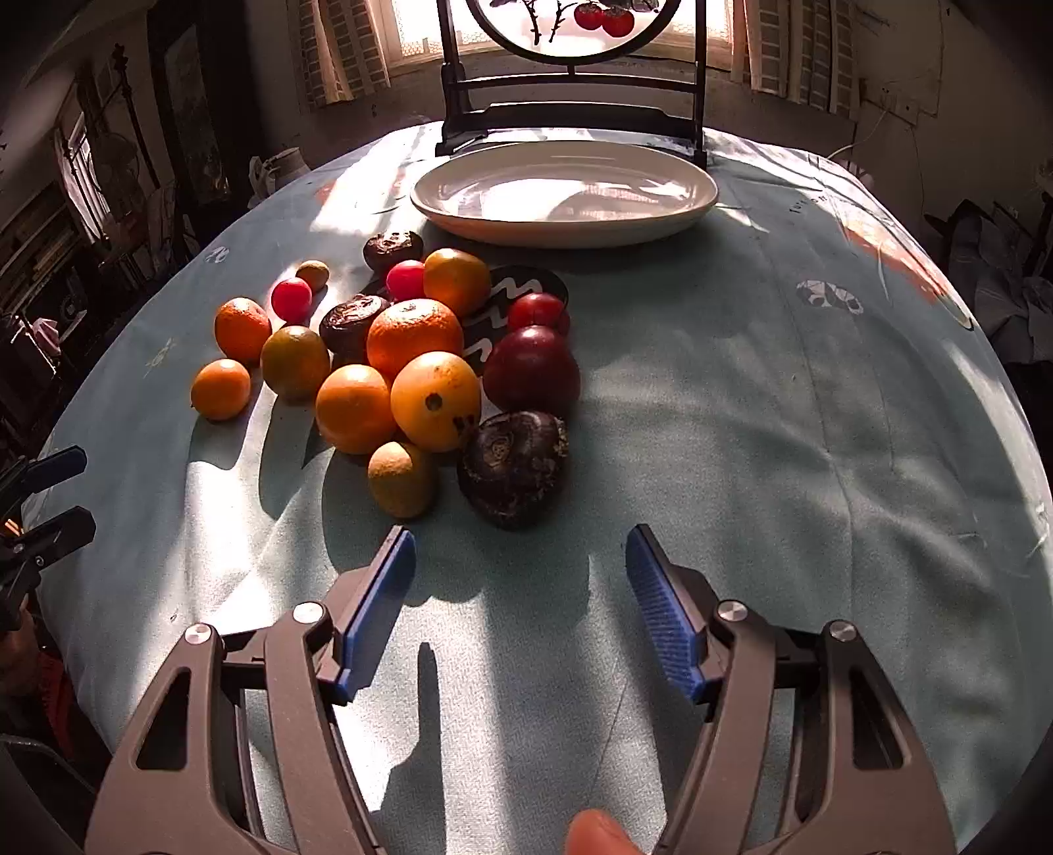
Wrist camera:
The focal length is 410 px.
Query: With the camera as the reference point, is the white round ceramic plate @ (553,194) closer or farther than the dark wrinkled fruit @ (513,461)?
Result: farther
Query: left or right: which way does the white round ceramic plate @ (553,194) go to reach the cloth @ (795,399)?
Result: right
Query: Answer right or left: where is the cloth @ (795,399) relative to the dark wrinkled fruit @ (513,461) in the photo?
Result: right
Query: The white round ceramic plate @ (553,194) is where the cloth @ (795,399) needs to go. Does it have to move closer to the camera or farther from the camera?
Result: farther
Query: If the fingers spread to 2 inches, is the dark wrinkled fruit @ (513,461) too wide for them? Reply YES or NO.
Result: NO
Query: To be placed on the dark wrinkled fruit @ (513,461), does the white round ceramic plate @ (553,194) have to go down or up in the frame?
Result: down
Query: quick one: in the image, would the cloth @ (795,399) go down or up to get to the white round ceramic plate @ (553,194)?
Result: up
